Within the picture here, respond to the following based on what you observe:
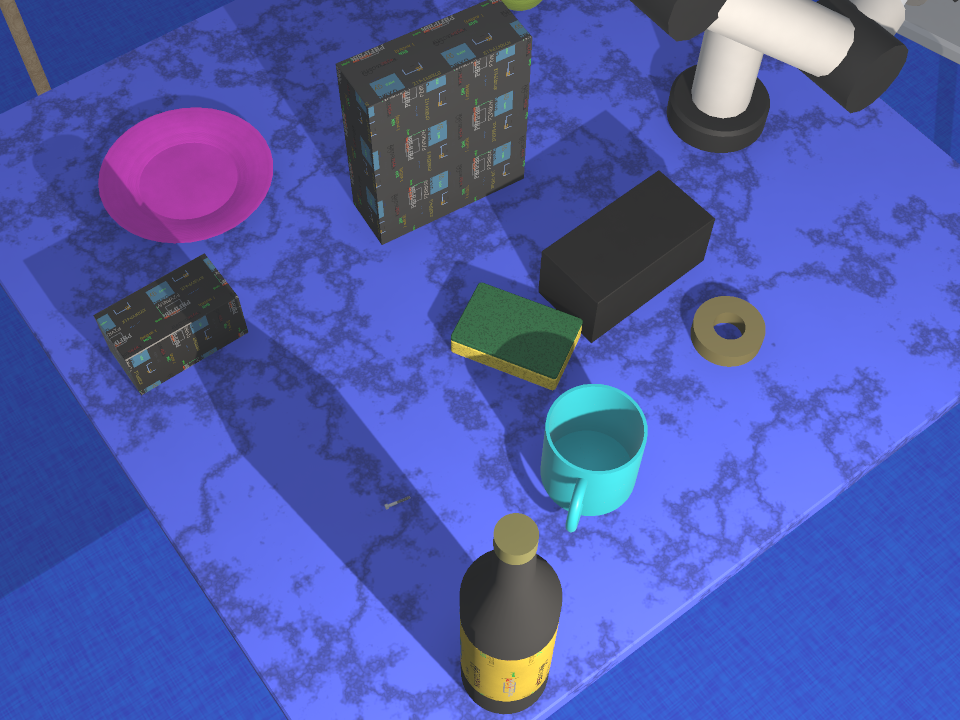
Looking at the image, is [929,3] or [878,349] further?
[929,3]

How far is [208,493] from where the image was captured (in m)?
1.16

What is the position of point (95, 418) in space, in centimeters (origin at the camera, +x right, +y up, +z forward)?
(-37.0, -5.6, 119.5)

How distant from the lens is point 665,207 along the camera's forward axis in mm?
1240

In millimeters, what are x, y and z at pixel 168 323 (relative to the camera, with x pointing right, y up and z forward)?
(-294, 34, 1172)

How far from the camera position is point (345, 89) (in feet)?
3.80

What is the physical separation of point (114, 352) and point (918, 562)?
1.33m

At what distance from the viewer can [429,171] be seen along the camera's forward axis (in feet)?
4.09

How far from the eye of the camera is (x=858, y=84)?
4.074 ft

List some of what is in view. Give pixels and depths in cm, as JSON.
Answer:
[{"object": "mug", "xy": [593, 444], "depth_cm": 118.1}]

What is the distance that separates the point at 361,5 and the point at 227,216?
1.143 feet

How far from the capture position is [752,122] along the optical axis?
1348 mm

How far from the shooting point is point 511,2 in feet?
4.75

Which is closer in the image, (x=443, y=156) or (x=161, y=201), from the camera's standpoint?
(x=443, y=156)

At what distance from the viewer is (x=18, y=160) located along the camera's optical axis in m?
1.36

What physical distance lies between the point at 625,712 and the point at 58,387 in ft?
3.54

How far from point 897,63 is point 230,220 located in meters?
0.71

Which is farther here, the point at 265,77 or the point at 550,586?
the point at 265,77
